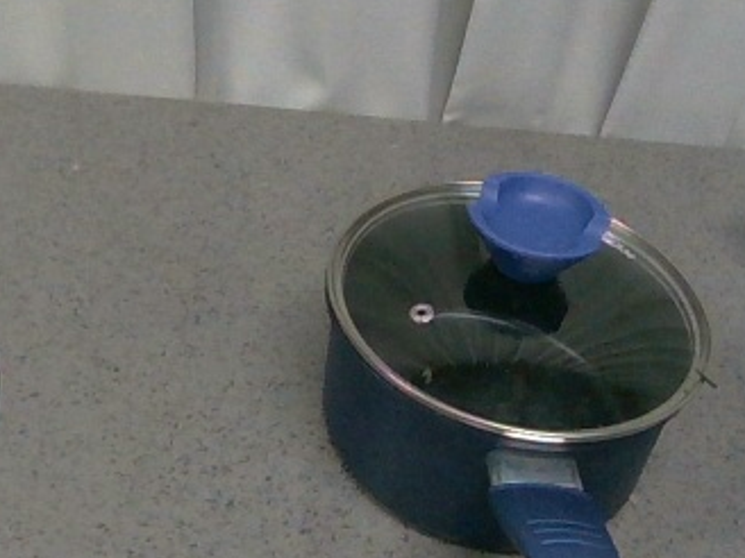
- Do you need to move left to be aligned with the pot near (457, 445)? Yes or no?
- no
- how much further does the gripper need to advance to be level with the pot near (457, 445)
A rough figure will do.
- 18 cm
